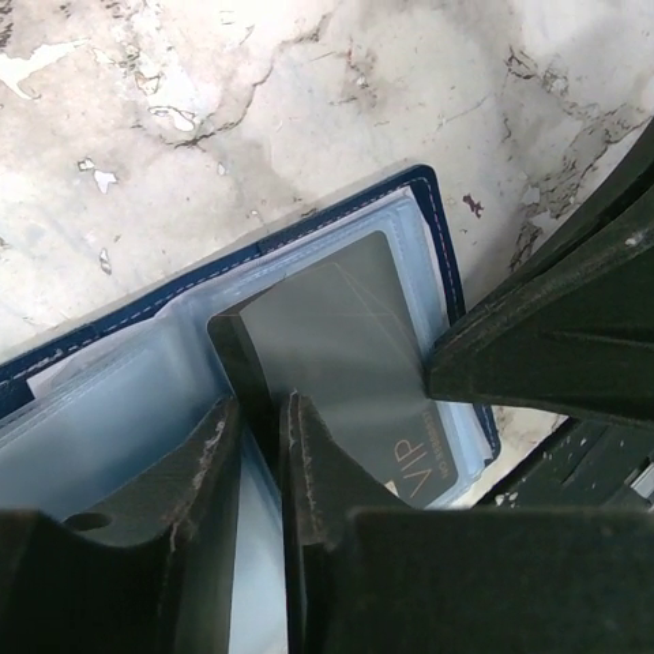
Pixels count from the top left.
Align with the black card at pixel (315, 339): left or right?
right
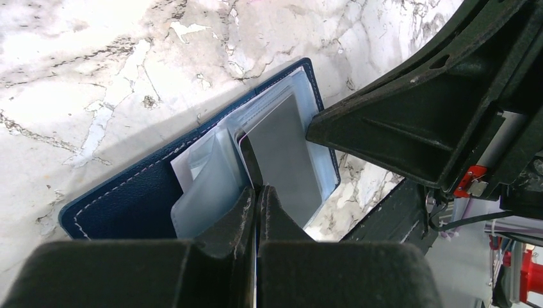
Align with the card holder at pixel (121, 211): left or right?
left
